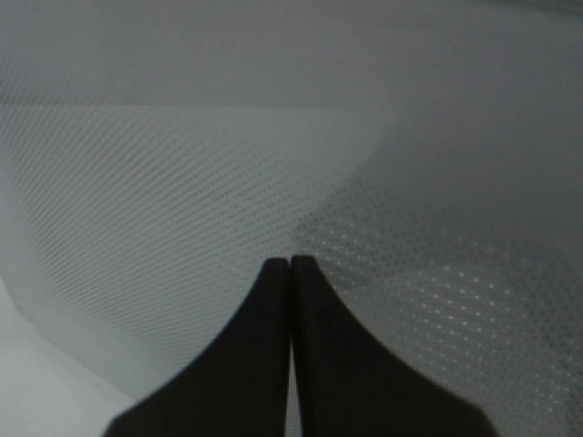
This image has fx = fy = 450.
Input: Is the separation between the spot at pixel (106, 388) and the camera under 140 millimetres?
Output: no
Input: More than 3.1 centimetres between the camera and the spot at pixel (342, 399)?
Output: yes
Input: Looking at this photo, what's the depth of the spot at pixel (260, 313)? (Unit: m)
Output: 0.090
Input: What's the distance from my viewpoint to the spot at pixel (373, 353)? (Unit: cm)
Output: 7.6
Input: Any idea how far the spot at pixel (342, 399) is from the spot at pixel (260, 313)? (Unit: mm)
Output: 32
